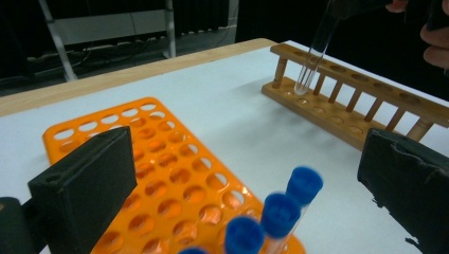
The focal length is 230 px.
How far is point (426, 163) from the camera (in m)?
0.062
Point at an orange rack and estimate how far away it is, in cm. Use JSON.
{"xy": [184, 201], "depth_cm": 18.0}
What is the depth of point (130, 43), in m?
2.133
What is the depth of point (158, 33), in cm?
221.2
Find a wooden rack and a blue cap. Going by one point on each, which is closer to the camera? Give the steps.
Wooden rack: at (334, 115), depth ≈ 35.1 cm
Blue cap: at (281, 213), depth ≈ 10.3 cm
Compare the depths: 10.3 < 35.1
Closer: blue cap
